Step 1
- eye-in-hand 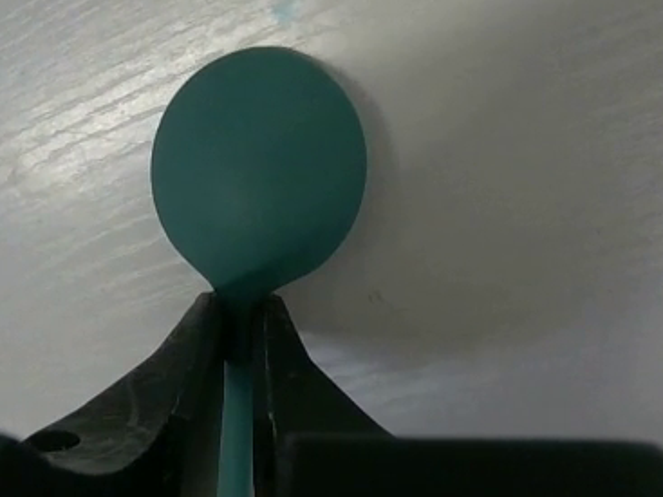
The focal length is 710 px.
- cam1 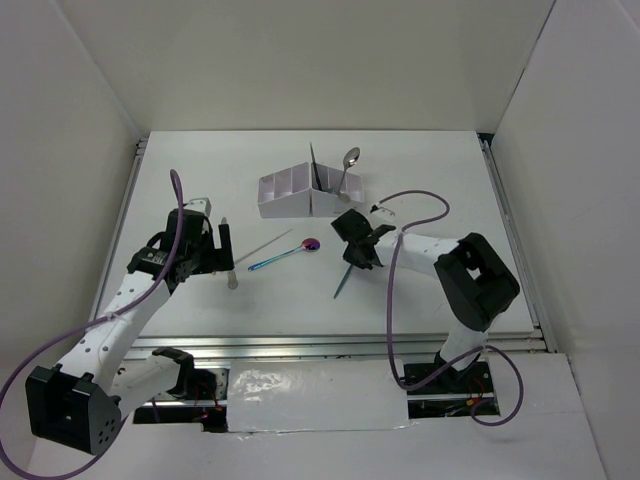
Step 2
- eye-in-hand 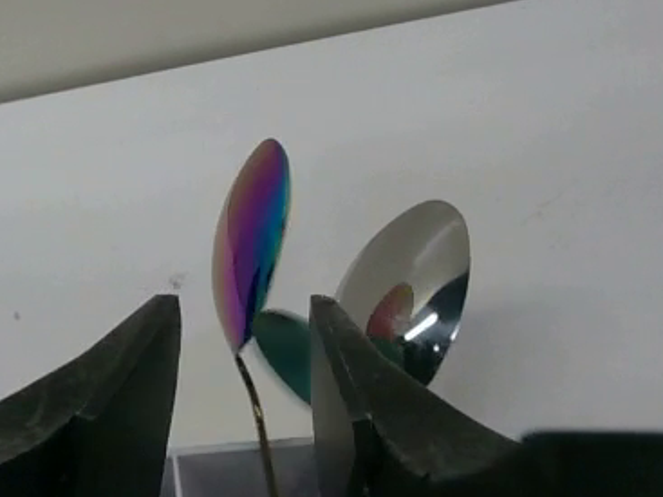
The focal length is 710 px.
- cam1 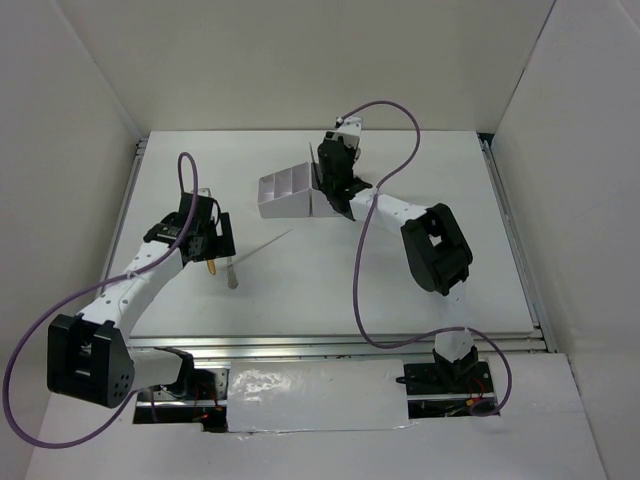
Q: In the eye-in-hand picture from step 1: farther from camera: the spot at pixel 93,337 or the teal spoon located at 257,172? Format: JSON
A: {"estimate": "spot at pixel 93,337"}
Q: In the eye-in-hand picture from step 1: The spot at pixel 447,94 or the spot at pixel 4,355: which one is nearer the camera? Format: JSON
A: {"estimate": "spot at pixel 447,94"}
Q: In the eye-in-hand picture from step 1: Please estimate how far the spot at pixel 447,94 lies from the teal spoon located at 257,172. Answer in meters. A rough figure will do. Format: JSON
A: {"estimate_m": 0.04}
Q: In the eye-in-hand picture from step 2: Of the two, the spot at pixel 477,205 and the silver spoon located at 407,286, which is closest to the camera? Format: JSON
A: {"estimate": "silver spoon located at 407,286"}
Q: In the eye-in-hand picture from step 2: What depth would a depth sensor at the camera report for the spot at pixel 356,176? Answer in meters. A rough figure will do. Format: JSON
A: {"estimate_m": 0.37}
